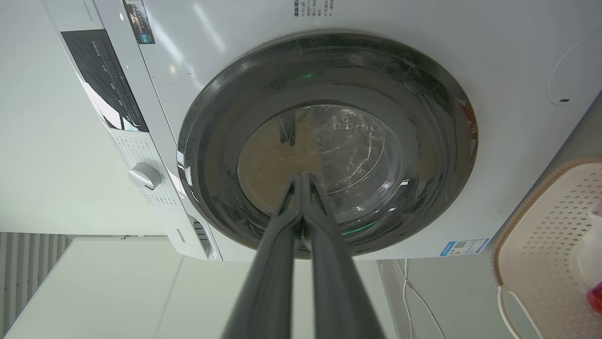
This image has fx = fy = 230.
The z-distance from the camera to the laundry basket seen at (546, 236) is 39.1cm.
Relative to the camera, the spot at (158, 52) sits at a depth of 31.2cm.
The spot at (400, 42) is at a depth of 29.8cm.
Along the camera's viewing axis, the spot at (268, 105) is 31.3cm out.
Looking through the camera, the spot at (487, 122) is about 37.3cm away.
